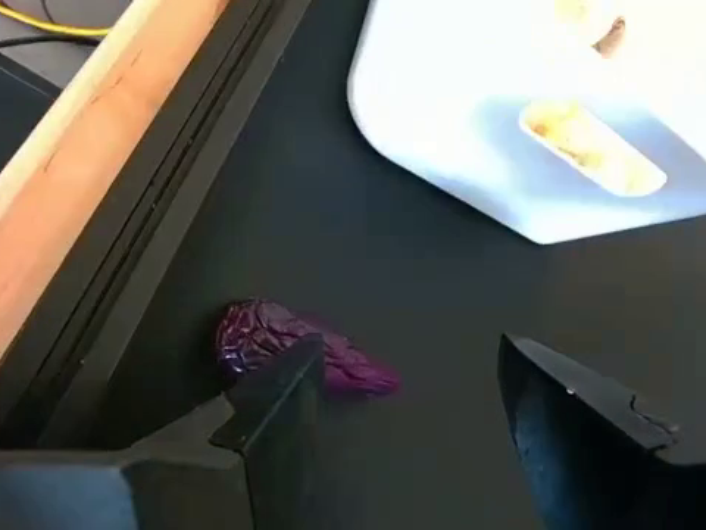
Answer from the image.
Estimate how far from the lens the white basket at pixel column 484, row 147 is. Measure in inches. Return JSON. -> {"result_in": 6.5}
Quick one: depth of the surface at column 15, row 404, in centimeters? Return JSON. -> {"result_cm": 9.4}
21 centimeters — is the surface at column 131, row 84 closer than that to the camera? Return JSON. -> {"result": true}
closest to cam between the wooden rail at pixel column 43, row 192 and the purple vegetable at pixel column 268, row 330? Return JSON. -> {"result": "wooden rail"}
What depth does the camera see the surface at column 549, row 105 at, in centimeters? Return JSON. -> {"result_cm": 14.0}
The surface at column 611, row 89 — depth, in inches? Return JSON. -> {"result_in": 5.1}
